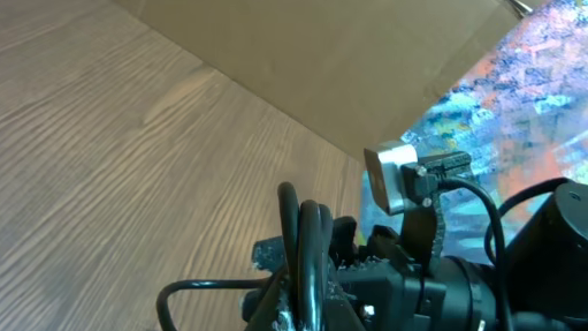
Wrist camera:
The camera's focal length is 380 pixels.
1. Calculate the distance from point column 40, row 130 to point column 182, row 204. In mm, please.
About 205 mm.
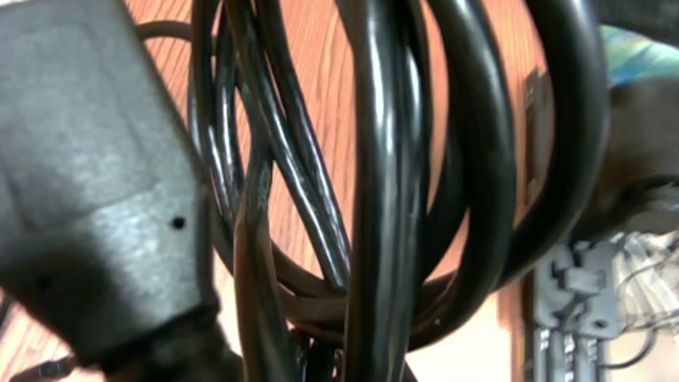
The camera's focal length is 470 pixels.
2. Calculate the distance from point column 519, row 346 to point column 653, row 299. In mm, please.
About 1220 mm.
